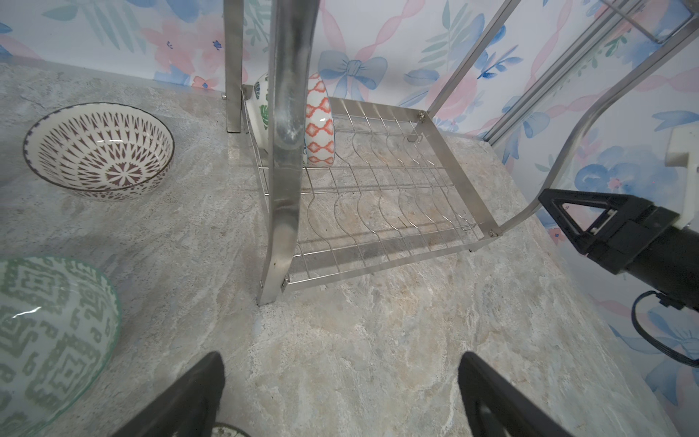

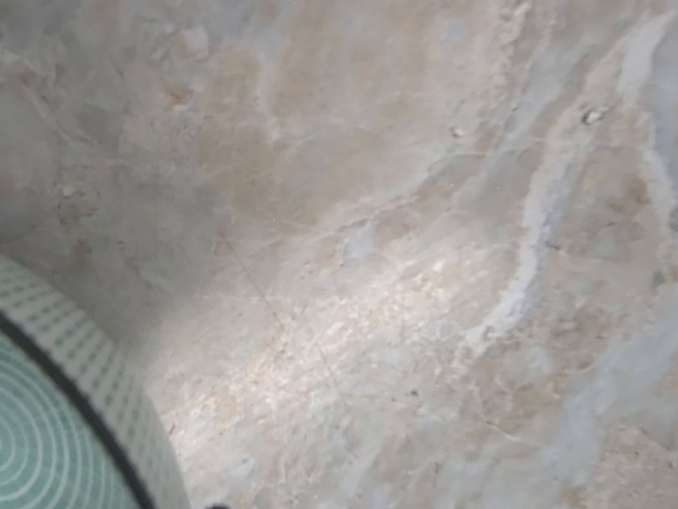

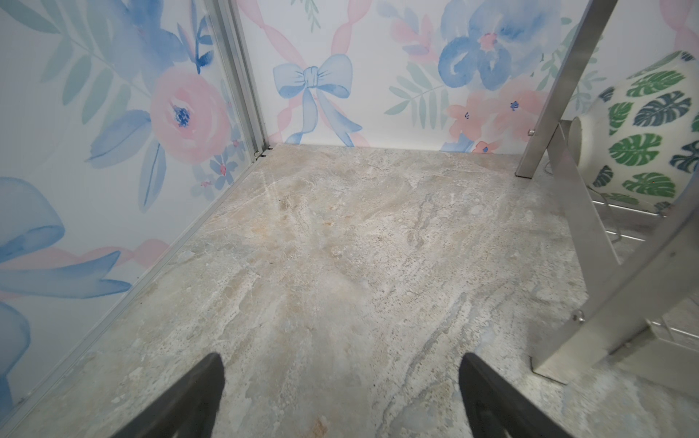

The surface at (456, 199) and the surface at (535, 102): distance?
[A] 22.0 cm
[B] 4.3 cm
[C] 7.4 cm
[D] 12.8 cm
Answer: A
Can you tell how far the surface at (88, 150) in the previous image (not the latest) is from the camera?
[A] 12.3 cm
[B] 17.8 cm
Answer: A
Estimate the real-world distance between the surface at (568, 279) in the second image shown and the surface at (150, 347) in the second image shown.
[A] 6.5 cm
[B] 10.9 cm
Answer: B
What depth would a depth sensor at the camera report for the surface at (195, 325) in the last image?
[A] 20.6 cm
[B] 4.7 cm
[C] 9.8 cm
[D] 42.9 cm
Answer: A
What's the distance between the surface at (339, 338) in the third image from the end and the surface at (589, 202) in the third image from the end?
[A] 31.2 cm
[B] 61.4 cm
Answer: A
